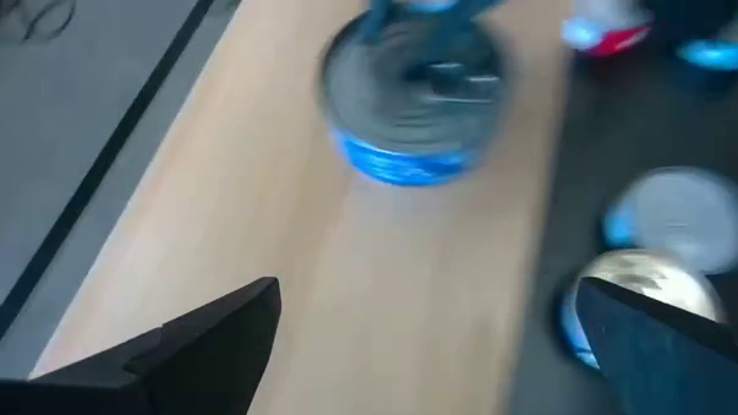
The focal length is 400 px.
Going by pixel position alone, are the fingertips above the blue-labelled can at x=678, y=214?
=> no
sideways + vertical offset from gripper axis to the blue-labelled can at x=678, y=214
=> 7.8 in to the right, 1.5 in down
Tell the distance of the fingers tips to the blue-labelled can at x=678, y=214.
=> about 10.7 in
